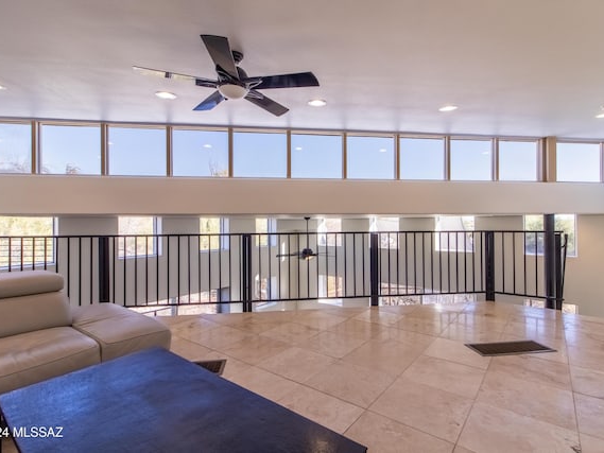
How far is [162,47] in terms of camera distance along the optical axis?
287cm

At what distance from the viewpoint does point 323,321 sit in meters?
3.41

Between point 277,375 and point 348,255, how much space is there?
290 inches

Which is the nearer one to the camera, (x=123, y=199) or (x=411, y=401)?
(x=411, y=401)

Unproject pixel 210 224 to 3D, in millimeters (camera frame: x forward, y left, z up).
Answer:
(8335, 2437, 55)

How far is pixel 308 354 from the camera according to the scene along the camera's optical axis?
257cm

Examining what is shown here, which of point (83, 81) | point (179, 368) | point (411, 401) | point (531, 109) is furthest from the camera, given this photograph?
point (531, 109)

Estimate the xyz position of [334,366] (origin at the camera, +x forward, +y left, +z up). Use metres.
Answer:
(2.35, -0.25, -1.07)

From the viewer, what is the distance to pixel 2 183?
454 cm

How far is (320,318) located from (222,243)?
576 centimetres

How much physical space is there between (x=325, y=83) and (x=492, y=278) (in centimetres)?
348

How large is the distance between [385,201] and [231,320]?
3.27m

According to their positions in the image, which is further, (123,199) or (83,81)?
(123,199)

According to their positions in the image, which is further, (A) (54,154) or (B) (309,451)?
(A) (54,154)

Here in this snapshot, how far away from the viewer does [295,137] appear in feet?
18.1

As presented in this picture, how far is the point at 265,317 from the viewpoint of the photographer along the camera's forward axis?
363 cm

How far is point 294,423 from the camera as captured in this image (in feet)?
3.51

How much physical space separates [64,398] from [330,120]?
4.61 metres

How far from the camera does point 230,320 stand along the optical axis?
3531 mm

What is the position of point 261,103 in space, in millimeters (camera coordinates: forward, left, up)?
(3281, 423, 1306)

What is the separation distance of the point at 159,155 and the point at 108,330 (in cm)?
375

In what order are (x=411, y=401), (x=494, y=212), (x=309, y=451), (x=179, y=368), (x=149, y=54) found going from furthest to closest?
(x=494, y=212) → (x=149, y=54) → (x=411, y=401) → (x=179, y=368) → (x=309, y=451)

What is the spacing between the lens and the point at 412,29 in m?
2.56
